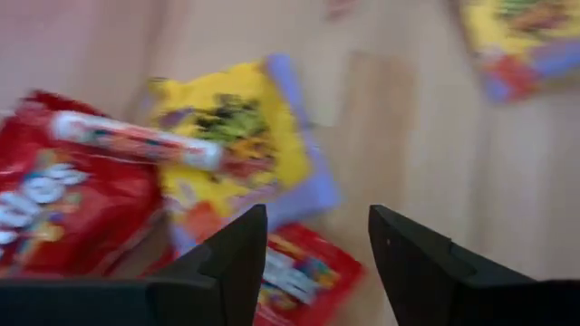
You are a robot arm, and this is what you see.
Sweeping a sheet leftward across the whole view, which ends up covered first: the red packet seen at (62, 210) or the yellow packet seen at (237, 143)?
the yellow packet
With the camera held level facing south, which way from centre lies the red packet seen at (62, 210), east or west?
east
